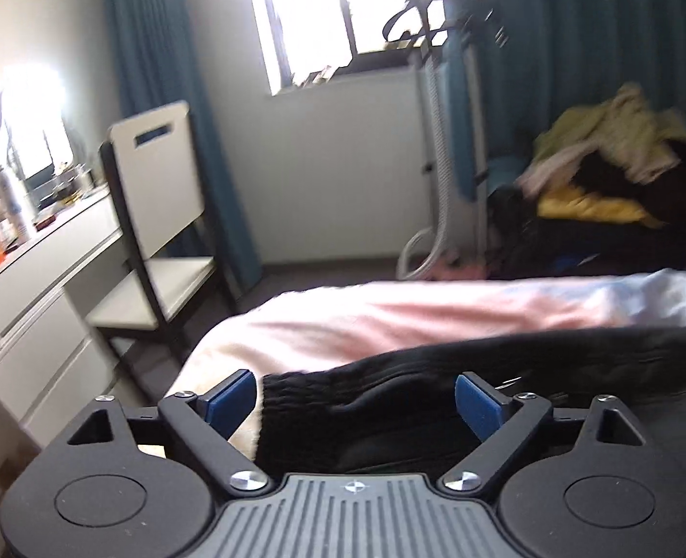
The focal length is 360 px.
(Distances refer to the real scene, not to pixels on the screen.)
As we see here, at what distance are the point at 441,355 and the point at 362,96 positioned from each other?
4.183 feet

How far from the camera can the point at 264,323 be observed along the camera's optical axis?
1.245 ft

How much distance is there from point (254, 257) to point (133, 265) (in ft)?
3.24

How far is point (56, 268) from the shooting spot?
2.395ft

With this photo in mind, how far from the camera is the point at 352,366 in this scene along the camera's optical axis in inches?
10.25

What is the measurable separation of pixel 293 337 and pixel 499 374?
0.20 meters

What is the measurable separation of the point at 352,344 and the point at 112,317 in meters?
0.96

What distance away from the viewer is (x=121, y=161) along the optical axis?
67.7cm

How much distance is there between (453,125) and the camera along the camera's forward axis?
103.6 centimetres

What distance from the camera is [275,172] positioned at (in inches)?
60.39

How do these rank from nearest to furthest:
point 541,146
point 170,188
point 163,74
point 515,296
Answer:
point 515,296 → point 170,188 → point 541,146 → point 163,74

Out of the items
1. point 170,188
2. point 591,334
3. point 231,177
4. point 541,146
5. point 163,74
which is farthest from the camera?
point 231,177

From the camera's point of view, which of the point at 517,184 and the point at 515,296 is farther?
the point at 517,184

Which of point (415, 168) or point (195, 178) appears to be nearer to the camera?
point (195, 178)

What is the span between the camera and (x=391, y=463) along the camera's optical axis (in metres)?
0.21

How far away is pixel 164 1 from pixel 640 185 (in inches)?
72.28

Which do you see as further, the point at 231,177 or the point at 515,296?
the point at 231,177

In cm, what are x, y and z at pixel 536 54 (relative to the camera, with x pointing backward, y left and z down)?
(-96.7, -67.0, -79.7)

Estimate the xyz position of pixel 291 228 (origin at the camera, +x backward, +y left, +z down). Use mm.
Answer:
(-1667, 237, -231)

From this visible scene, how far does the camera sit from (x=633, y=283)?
0.996 feet

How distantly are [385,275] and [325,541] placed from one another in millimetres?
1553

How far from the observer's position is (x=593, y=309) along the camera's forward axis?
299 millimetres

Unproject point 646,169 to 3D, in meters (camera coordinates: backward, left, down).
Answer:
(-0.725, -0.851, -0.317)
